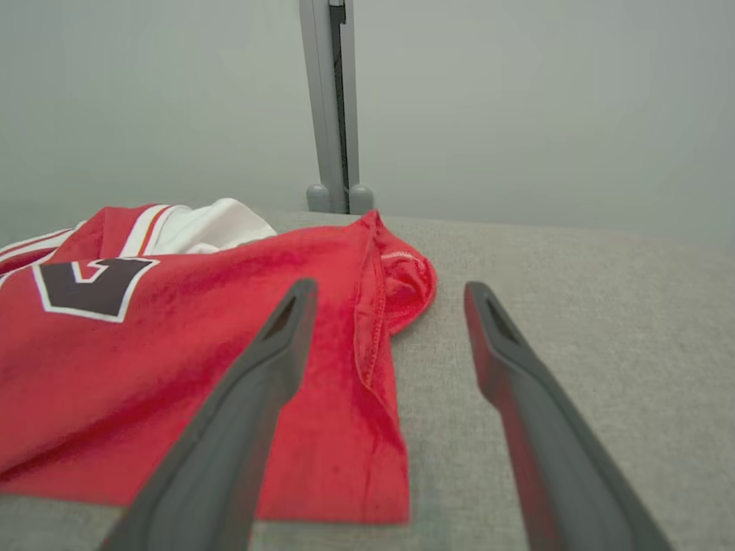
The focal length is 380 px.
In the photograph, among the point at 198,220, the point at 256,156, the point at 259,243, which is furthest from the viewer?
the point at 256,156

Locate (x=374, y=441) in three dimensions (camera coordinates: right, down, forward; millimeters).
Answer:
(3, 71, 161)

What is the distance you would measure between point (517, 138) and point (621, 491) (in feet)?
1.78

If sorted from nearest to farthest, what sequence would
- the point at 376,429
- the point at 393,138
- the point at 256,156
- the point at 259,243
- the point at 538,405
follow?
the point at 538,405 → the point at 376,429 → the point at 259,243 → the point at 393,138 → the point at 256,156

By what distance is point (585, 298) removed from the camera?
236 mm

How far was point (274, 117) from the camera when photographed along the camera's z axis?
0.56 meters

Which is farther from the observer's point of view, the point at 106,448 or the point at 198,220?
the point at 198,220

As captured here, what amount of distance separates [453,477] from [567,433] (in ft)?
0.35

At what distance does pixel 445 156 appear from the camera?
1.816 feet

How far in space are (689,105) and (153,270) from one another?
617mm

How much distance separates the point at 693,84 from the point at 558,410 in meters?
0.58

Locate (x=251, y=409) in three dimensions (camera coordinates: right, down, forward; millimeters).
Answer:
(-21, 24, 70)

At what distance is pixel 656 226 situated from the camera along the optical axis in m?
0.55

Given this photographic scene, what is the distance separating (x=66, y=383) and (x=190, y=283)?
62 mm

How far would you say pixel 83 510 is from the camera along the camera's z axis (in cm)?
14.8

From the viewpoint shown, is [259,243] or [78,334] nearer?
[78,334]

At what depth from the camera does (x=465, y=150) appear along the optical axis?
21.29 inches

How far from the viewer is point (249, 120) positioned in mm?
565

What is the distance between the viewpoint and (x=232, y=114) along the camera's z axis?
56.3cm

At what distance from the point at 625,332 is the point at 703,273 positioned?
4.49 inches

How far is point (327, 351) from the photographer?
0.19 meters

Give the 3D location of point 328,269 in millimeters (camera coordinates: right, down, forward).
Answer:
(-22, -4, 216)

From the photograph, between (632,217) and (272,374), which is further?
(632,217)
